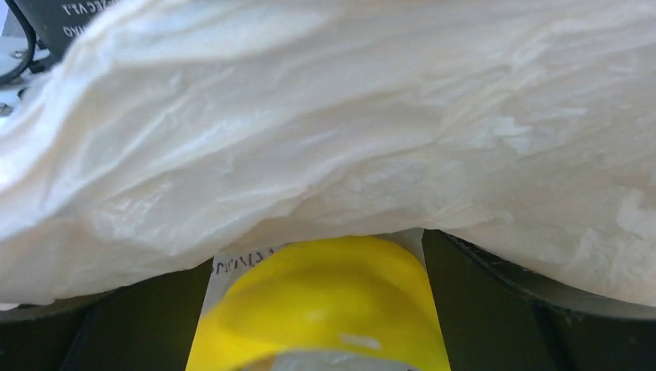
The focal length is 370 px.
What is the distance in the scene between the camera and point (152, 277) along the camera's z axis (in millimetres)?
93

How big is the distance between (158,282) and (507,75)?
3.96 inches

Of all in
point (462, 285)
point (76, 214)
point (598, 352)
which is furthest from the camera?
point (462, 285)

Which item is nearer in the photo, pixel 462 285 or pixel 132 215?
pixel 132 215

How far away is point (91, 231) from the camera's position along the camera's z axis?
0.266ft

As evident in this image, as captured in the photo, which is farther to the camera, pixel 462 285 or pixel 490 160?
pixel 462 285

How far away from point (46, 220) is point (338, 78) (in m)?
0.072

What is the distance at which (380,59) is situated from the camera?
7.9cm

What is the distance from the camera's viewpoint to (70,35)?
0.105 metres

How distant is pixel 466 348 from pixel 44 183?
0.119m

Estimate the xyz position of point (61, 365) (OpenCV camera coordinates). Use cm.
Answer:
(-4.6, 3.1, 6.1)

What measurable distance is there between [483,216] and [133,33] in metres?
0.096

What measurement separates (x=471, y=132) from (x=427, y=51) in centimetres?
2.1

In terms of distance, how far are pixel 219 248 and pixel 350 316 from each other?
0.264ft

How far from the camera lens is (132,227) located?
0.083m

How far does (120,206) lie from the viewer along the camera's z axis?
8.4cm

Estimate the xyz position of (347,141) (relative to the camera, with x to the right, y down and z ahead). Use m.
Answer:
(0.004, -0.010, 0.086)

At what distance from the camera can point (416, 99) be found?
81 mm

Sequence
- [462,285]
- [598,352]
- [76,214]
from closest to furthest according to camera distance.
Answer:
1. [598,352]
2. [76,214]
3. [462,285]

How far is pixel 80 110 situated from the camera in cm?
8.1

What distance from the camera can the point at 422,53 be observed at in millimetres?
78

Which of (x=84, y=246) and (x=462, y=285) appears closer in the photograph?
(x=84, y=246)

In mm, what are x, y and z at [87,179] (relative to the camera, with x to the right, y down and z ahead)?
(-55, -1, 82)
